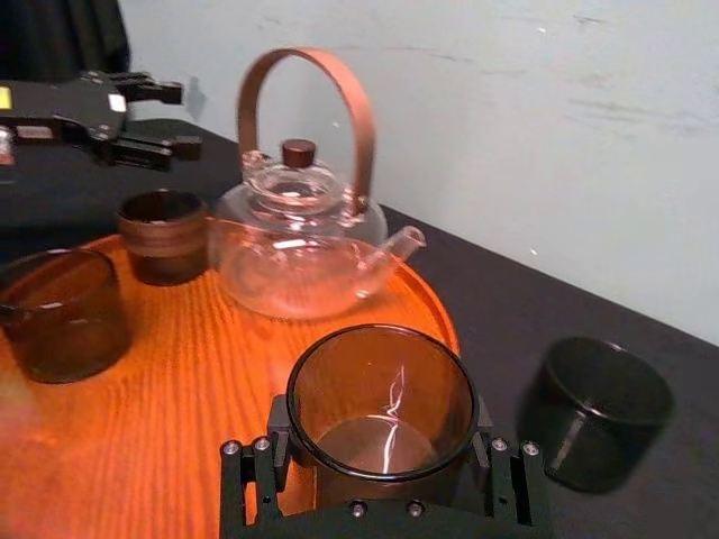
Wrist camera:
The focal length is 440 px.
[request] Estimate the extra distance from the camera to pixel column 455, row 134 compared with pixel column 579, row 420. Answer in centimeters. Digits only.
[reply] 25.5
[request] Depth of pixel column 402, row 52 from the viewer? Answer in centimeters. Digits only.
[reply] 48.7
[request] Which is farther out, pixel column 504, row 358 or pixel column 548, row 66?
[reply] pixel column 548, row 66
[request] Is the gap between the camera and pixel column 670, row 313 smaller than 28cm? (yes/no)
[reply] No.
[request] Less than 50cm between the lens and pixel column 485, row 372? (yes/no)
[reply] Yes.
